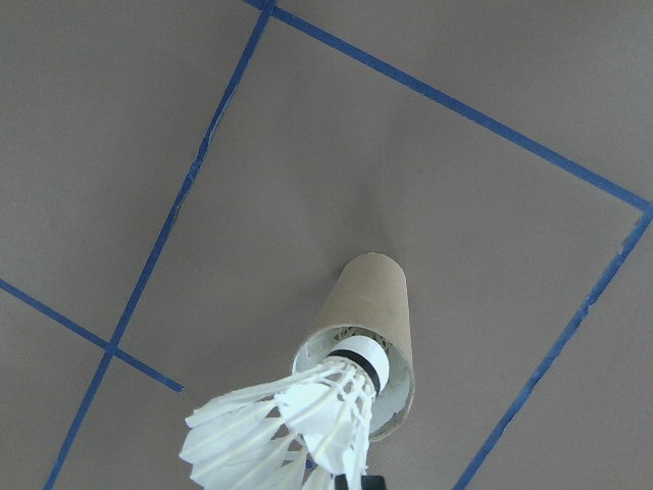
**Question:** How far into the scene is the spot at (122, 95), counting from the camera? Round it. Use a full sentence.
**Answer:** The spot at (122, 95) is at a depth of 0.48 metres.

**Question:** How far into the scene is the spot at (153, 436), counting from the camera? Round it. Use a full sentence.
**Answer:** The spot at (153, 436) is at a depth of 0.53 metres.

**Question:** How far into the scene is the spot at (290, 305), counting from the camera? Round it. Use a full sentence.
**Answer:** The spot at (290, 305) is at a depth of 0.48 metres.

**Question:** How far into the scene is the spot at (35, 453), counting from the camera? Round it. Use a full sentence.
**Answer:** The spot at (35, 453) is at a depth of 0.56 metres.

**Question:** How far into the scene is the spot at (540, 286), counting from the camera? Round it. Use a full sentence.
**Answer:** The spot at (540, 286) is at a depth of 0.44 metres.

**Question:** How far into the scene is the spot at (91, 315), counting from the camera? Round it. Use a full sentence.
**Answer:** The spot at (91, 315) is at a depth of 0.52 metres.

